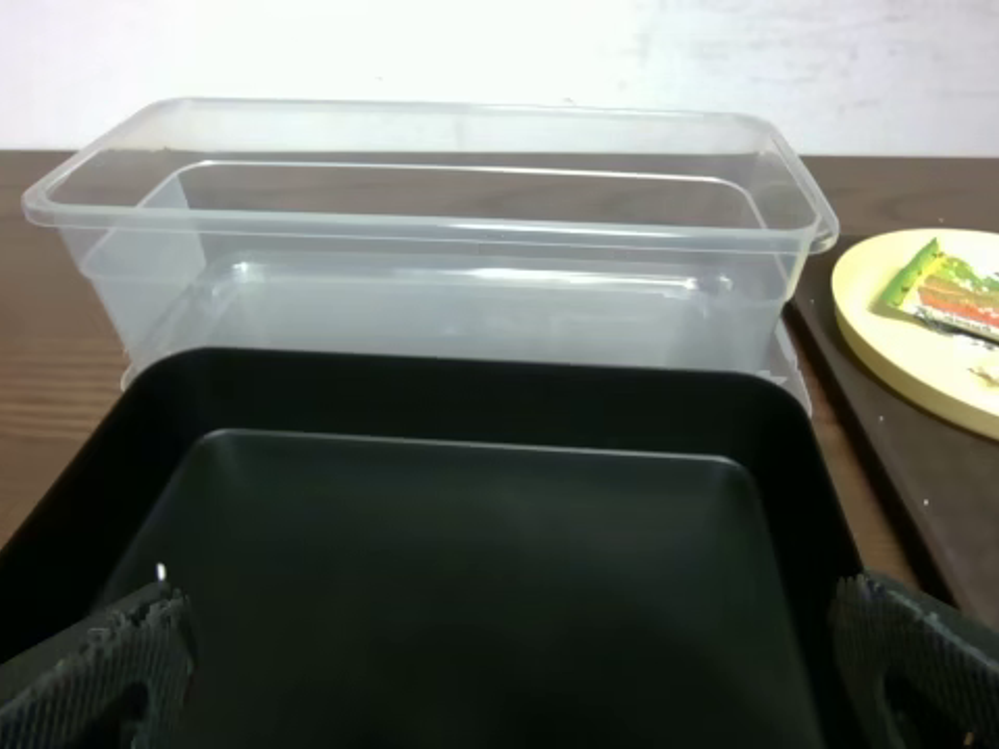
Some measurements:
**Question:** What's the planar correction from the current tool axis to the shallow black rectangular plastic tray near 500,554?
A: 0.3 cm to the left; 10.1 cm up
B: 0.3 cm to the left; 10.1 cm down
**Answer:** B

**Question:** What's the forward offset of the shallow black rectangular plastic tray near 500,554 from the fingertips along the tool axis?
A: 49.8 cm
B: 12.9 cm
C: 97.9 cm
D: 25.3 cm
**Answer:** B

